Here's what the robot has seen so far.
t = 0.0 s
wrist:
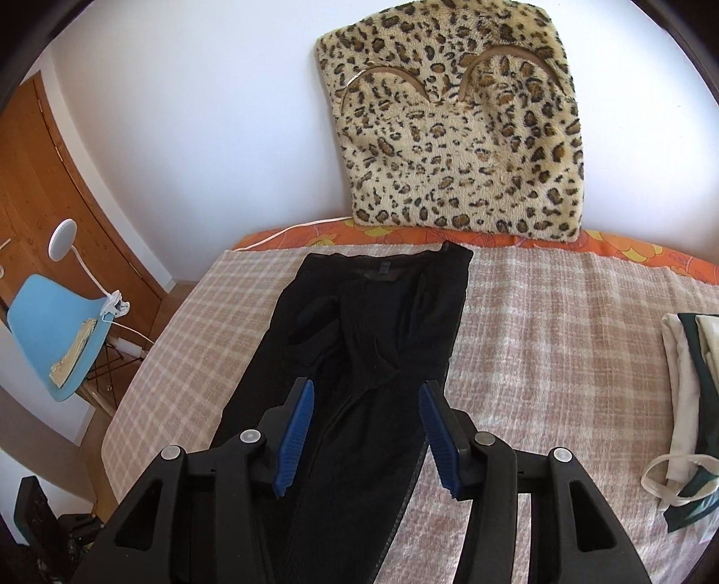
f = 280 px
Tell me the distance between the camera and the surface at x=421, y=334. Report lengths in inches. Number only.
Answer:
10.4
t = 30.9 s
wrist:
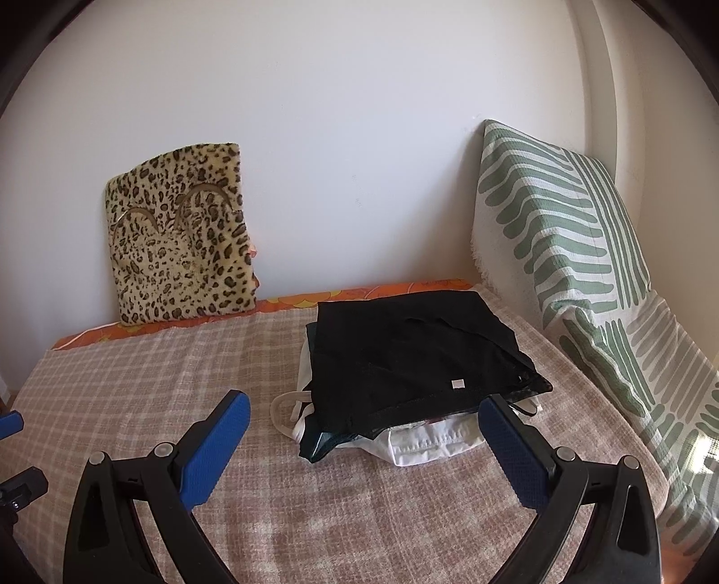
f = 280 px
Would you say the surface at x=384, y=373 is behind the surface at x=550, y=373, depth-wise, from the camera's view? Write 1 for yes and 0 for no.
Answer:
0
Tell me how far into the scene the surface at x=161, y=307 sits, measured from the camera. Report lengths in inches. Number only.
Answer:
18.8
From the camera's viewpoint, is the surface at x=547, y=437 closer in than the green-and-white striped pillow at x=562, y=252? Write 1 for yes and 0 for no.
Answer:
1
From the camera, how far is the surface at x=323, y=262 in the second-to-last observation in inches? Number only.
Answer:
15.3
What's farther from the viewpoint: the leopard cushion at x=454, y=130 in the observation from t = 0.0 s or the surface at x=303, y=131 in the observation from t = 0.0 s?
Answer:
surface at x=303, y=131 in the observation from t = 0.0 s
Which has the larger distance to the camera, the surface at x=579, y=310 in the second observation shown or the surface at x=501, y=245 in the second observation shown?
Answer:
surface at x=501, y=245 in the second observation shown
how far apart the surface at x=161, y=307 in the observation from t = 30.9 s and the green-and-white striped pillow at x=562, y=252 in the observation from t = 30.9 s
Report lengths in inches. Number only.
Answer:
32.9
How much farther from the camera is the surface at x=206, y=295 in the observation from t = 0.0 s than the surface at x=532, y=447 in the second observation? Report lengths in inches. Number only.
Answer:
17.1
